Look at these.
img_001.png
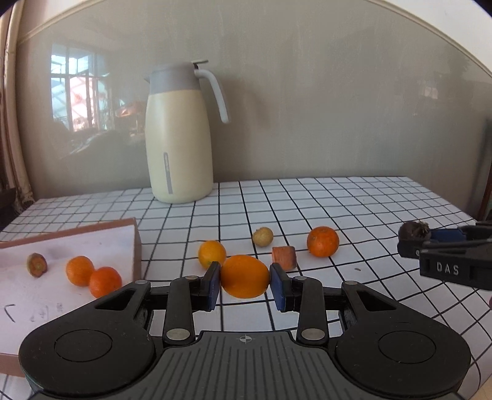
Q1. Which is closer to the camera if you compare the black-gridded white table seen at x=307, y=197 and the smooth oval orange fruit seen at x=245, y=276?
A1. the smooth oval orange fruit

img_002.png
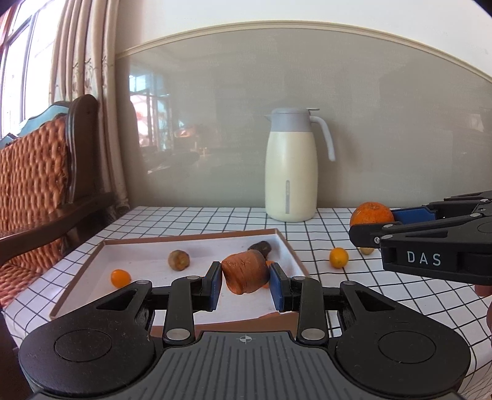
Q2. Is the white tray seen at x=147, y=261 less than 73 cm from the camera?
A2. yes

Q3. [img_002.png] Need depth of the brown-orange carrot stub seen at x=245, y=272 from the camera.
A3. around 13.8 cm

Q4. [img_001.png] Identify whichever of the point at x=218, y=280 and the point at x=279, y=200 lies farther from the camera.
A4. the point at x=279, y=200

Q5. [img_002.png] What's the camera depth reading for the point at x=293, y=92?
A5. around 58.5 cm

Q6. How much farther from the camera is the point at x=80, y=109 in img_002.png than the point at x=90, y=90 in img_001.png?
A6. 8.9 cm

